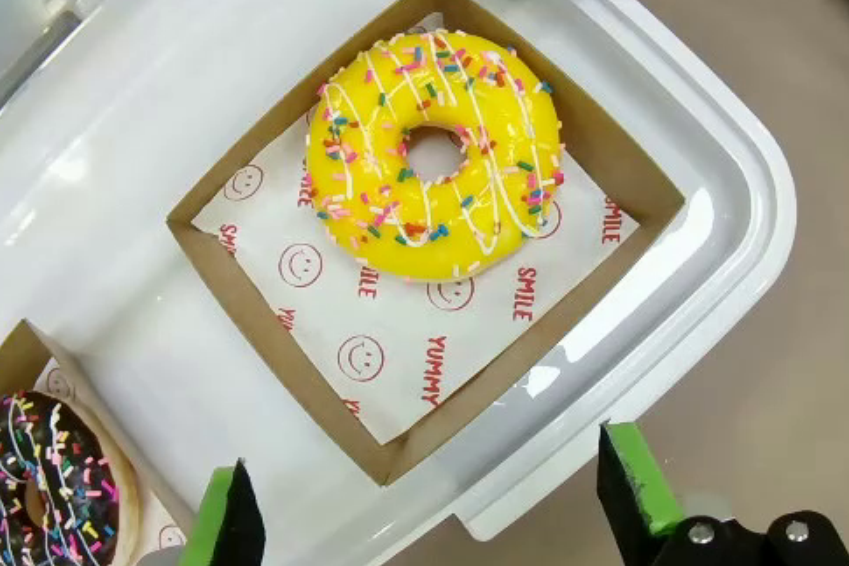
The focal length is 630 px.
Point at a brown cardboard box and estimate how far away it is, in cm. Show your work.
Position in the image: (603, 149)
Endpoints: (269, 365), (566, 78)
Size in pixels = sqrt((566 - 269)^2 + (365 - 78)^2) = 413 px
Physical size ≈ 15.1 cm
Depth = focal length * physical size / size in pixels = 630 * 15.1 / 413 = 23.0 cm
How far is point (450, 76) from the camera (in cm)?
21.4
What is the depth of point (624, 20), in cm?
22.4
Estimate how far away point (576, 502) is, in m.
0.226
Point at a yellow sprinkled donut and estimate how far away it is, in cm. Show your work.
Position in the image: (436, 230)
Endpoints: (308, 170), (559, 141)
Size in pixels = sqrt((559 - 308)^2 + (170 - 141)^2) = 253 px
Physical size ≈ 8.9 cm
Depth = focal length * physical size / size in pixels = 630 * 8.9 / 253 = 22.2 cm
